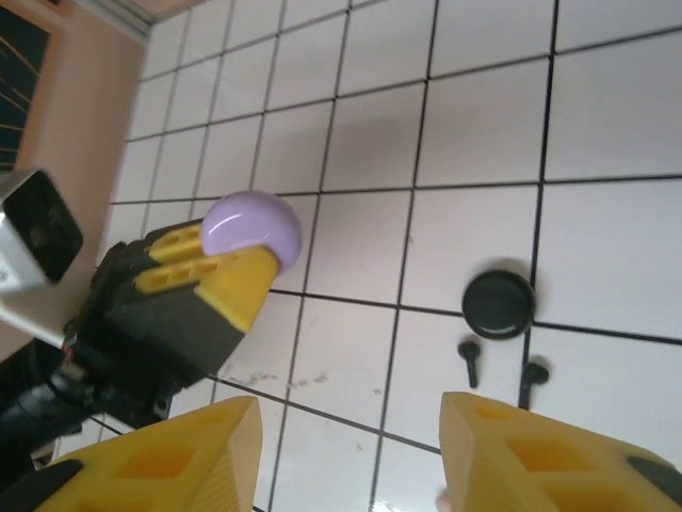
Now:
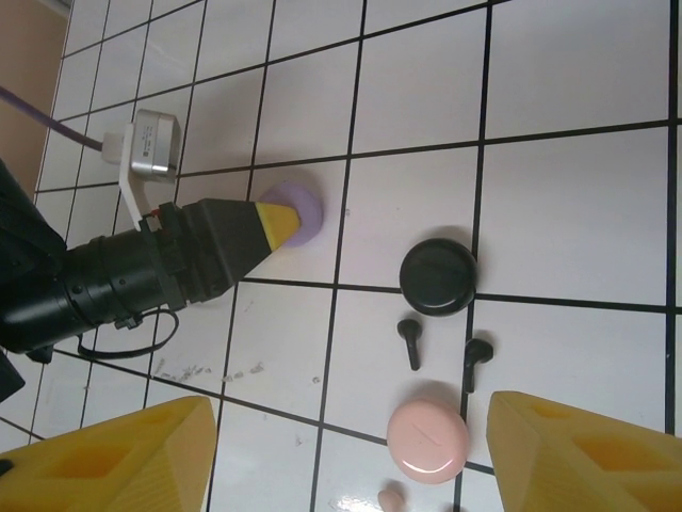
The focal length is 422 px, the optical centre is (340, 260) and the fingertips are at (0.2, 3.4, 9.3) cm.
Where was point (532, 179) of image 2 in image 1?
[590, 220]
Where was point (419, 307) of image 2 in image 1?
[479, 331]
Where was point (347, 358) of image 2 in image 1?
[408, 374]
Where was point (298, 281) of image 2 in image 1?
[362, 300]
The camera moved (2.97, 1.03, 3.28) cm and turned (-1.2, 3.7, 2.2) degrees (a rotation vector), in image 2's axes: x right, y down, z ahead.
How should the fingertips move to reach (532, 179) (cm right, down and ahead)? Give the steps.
In image 1: (590, 220)
Lens distortion: small
With the camera's turn undone = (590, 220) rotated by (1.2, -3.7, -2.2) degrees = (553, 204)
Disparity in y = 204 - 179 = 25 px
Pixels from centre = 204 - 260 = -56 px
Depth = (focal length * move down - pixels from centre * move ahead) / disparity = (422 * 1.03 - (-56) * 3.28) / 25 = (434.66 - (-183.68)) / 25 = 618.34 / 25 = 24.7 cm
Right of the camera = (x - centre x) * depth / focal length = (532 - 340) * 24.7 / 422 = 11.2 cm
Down from the camera = (y - centre y) * depth / focal length = (179 - 260) * 24.7 / 422 = -4.7 cm
Offset = (right, down, depth) - fingertips = (11.2, -4.7, 24.7) - (0.2, 3.4, 9.3) = (11.0, -8.1, 15.4) cm
Between the fingers? no
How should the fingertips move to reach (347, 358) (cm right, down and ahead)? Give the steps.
In image 1: (408, 374)
Lens distortion: small
With the camera's turn undone = (408, 374) rotated by (1.2, -3.7, -2.2) degrees = (384, 362)
Disparity in x = 384 - 347 = 37 px
Pixels from centre = 384 - 340 = 44 px
Depth = (focal length * move right - pixels from centre * move ahead) / disparity = (422 * 2.97 - 44 * 3.28) / 37 = (1253.34 - 144.32) / 37 = 1109.02 / 37 = 30.0 cm
Right of the camera = (x - centre x) * depth / focal length = (347 - 340) * 30.0 / 422 = 0.5 cm
Down from the camera = (y - centre y) * depth / focal length = (358 - 260) * 30.0 / 422 = 7.0 cm
Offset = (right, down, depth) - fingertips = (0.5, 7.0, 30.0) - (0.2, 3.4, 9.3) = (0.3, 3.6, 20.7) cm
Between the fingers? no
